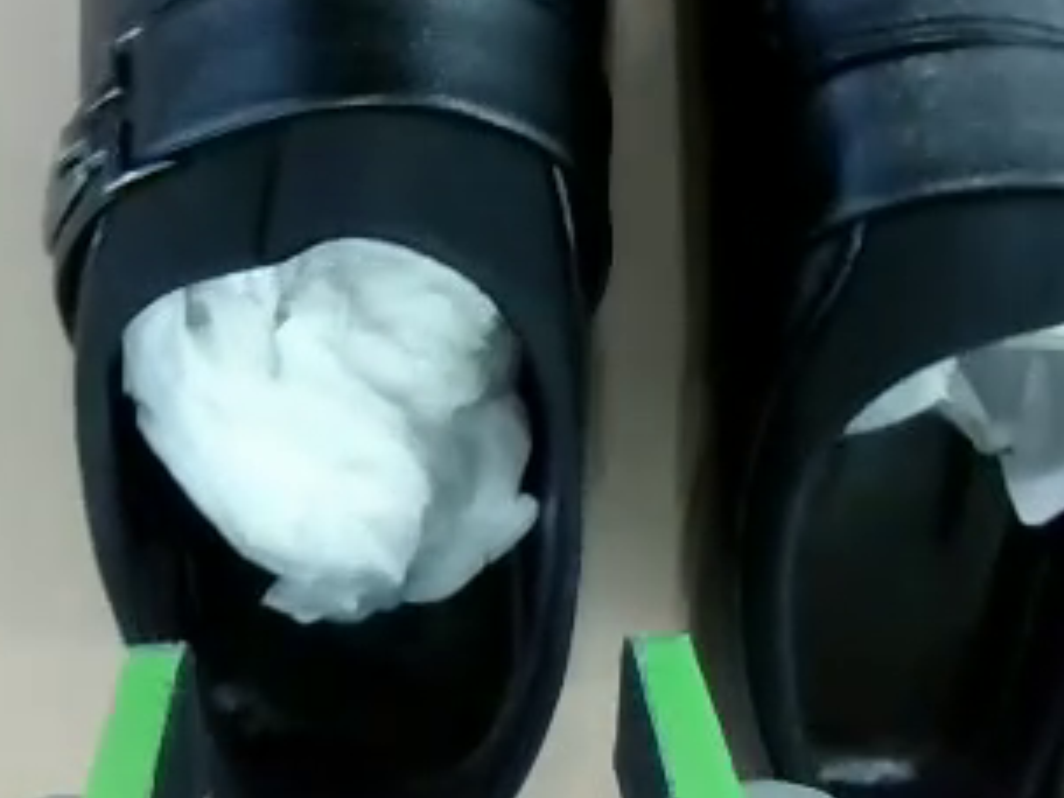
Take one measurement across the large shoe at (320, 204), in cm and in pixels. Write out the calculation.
Real size ≈ 7.4 cm
Edge pixels: (54, 203), (607, 207)
Size in the image = √((607 - 54)² + (207 - 203)²) = 553 px
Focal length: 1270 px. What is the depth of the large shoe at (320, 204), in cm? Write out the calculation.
Distance from the camera = focal length · real size / size in the image = 1270 · 7.4 / 553 = 17.0 cm
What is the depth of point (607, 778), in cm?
27.9
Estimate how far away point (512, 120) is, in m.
0.148
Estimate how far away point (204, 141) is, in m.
0.151
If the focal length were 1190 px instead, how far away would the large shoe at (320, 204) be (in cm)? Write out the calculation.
Distance from the camera = focal length · real size / size in the image = 1190 · 7.4 / 553 = 15.9 cm
